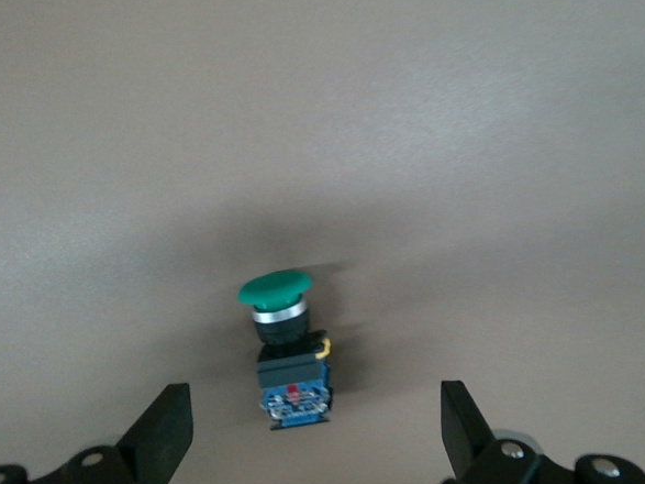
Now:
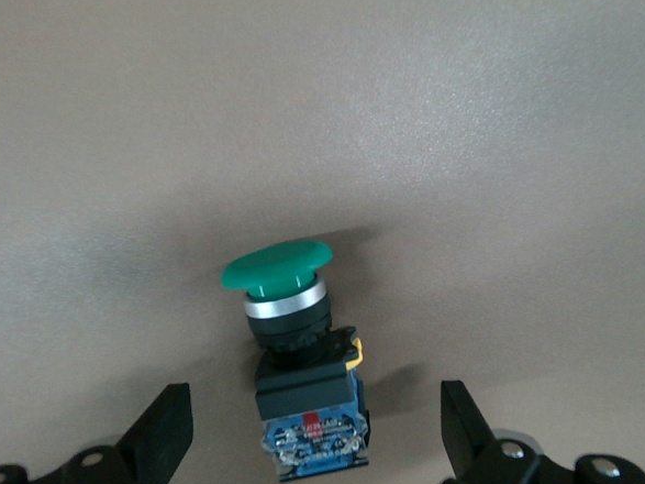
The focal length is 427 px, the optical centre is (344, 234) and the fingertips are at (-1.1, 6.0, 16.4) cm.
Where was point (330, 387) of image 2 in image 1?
[305, 369]
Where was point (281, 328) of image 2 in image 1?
[275, 330]
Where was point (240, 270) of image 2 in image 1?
[250, 291]
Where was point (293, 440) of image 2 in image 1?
[280, 403]
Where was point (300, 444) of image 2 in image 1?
[284, 406]
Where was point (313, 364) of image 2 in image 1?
[295, 353]
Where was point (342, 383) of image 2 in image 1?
[313, 367]
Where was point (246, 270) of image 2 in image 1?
[254, 291]
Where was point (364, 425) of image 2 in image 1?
[327, 395]
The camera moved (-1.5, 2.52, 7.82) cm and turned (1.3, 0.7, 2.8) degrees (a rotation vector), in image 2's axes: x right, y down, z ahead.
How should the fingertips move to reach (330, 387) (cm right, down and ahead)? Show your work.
Match in image 1: (305, 369)
Lens distortion: small
Corrected for the turn = (305, 369) rotated by (-1.3, -0.7, -2.8) degrees = (306, 382)
Disparity in x = 306 - 330 = -24 px
Pixels from centre = 306 - 344 = -38 px
Depth = (focal length * move right - pixels from centre * move ahead) / disparity = (427 * (-1.5) - (-38) * 7.82) / (-24) = (-640.5 - (-297.16)) / (-24) = -343.34 / (-24) = 14.3 cm
Right of the camera = (x - centre x) * depth / focal length = (330 - 344) * 14.3 / 427 = -0.5 cm
Down from the camera = (y - centre y) * depth / focal length = (387 - 234) * 14.3 / 427 = 5.1 cm
From the fingertips = (right, down, depth) - fingertips = (-0.5, 5.1, 14.3) - (-1.1, 6.0, 16.4) = (0.6, -0.9, -2.1) cm
Would closing now pinch that exact spot? maybe
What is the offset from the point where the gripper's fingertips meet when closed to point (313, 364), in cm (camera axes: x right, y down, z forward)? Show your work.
Match in image 1: (295, 353)
Lens distortion: small
Corrected for the turn = (295, 353) rotated by (-1.3, -0.7, -2.8) degrees = (296, 366)
Disparity in x = 296 - 313 = -17 px
Pixels from centre = 296 - 344 = -48 px
Depth = (focal length * move right - pixels from centre * move ahead) / disparity = (427 * (-1.5) - (-48) * 7.82) / (-17) = (-640.5 - (-375.36)) / (-17) = -265.14 / (-17) = 15.6 cm
Right of the camera = (x - centre x) * depth / focal length = (313 - 344) * 15.6 / 427 = -1.1 cm
Down from the camera = (y - centre y) * depth / focal length = (364 - 234) * 15.6 / 427 = 4.7 cm
From the fingertips = (right, down, depth) - fingertips = (-1.1, 4.7, 15.6) - (-1.1, 6.0, 16.4) = (0.0, -1.3, -0.8) cm
Would closing now pinch that exact spot? maybe
